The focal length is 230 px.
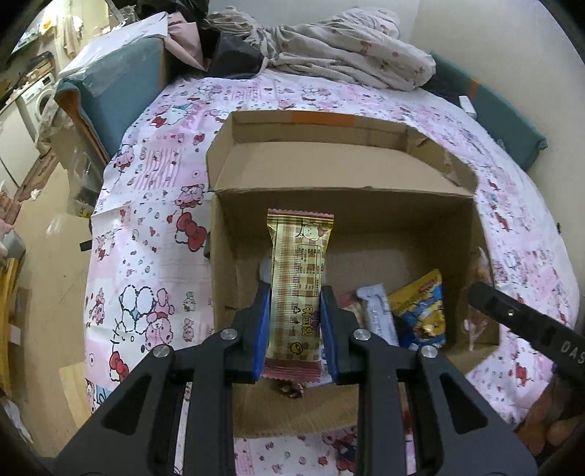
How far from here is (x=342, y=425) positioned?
0.115 metres

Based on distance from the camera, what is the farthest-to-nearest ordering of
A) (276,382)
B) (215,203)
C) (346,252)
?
(346,252), (276,382), (215,203)

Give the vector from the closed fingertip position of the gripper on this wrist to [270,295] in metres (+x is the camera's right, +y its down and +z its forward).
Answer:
(-0.012, -0.003, -0.017)

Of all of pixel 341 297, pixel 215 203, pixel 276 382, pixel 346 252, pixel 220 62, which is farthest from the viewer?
pixel 220 62

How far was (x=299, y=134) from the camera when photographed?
0.309m

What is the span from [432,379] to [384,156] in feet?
0.911

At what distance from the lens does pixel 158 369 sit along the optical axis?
55 millimetres

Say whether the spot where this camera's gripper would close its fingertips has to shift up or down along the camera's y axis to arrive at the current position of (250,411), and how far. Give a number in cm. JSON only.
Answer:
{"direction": "down", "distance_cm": 11.4}

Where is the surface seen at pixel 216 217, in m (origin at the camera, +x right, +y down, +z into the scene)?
(-0.056, -0.012, 0.157)

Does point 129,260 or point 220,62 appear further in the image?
point 220,62

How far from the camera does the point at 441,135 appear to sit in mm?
540

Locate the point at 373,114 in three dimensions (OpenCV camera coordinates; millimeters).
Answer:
(218, -329, 527)

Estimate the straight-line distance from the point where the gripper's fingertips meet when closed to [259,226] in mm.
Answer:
104

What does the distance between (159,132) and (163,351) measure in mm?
472

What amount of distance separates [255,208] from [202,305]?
139mm

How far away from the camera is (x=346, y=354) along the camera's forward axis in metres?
0.070

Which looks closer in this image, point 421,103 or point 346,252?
point 346,252

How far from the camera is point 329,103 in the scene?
0.533 meters

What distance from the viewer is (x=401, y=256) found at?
0.274 m

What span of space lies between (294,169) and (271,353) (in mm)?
155

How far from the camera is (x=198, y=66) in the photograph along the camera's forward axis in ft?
1.891

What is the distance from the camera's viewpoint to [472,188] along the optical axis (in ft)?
0.678

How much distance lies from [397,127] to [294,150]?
19.8cm

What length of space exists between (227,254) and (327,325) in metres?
0.132

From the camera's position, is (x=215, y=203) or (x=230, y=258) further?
(x=230, y=258)

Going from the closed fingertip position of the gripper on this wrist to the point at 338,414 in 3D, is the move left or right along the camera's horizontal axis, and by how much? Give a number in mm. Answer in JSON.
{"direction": "right", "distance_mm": 35}

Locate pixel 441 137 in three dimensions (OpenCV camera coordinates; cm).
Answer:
(44.7, -29.6, 53.1)
